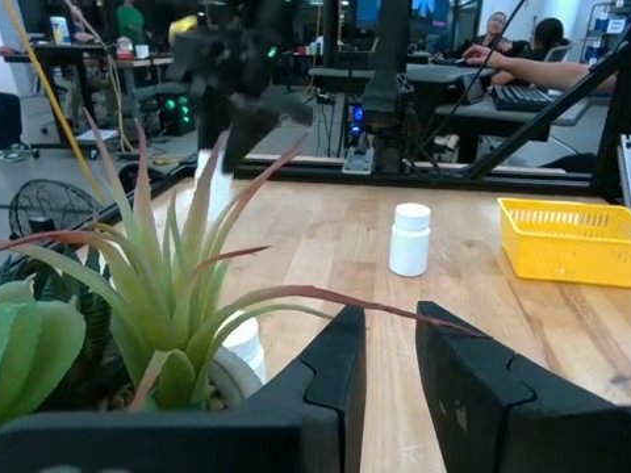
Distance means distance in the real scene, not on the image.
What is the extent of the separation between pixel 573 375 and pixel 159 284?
312 millimetres

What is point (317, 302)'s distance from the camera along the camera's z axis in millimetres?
397

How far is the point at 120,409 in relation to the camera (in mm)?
150

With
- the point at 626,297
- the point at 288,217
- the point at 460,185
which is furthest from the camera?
the point at 460,185

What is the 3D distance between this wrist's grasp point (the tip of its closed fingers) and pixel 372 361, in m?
0.226

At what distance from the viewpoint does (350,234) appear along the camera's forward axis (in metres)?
0.552

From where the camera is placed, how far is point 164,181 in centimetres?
73.4

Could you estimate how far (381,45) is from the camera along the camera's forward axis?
659mm

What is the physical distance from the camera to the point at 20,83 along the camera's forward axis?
439.7 cm

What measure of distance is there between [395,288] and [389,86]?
385 millimetres

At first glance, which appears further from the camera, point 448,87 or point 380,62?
point 448,87

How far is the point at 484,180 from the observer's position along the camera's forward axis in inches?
28.46

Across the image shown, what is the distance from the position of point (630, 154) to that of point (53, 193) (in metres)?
2.170

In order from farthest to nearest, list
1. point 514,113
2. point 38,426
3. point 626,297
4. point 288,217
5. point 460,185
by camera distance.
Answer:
point 514,113, point 460,185, point 288,217, point 626,297, point 38,426

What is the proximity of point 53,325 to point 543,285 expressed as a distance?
43.5cm

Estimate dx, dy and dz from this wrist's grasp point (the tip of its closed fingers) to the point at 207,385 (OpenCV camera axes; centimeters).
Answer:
(-5.2, 2.6, 2.7)

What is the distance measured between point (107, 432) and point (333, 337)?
5.2 centimetres

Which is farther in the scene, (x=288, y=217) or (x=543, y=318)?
(x=288, y=217)

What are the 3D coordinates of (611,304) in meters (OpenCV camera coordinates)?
(0.289, 0.066, 0.390)

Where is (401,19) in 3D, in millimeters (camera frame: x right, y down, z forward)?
(131, -328, 634)

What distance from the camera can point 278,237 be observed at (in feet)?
1.782

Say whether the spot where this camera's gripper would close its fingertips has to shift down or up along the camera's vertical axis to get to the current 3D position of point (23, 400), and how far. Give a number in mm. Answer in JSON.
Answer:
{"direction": "down", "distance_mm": 19}

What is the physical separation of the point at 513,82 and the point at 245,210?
115.6cm

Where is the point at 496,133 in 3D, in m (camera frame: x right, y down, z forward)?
(0.489, -0.278, 1.114)

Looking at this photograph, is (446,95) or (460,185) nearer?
(460,185)

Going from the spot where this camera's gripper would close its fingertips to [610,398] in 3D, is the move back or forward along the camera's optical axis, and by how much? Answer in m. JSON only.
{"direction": "forward", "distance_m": 0.172}

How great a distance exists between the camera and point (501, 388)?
0.060 meters
